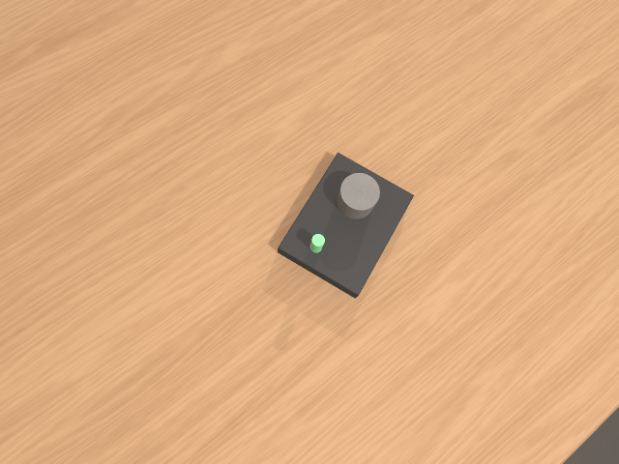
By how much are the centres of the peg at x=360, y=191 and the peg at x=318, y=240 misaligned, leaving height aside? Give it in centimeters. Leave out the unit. 3.5
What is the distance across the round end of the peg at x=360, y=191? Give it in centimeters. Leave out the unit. 2.1
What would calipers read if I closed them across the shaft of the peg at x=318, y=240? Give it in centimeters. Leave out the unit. 0.7
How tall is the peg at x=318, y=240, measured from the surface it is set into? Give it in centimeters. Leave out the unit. 1.5
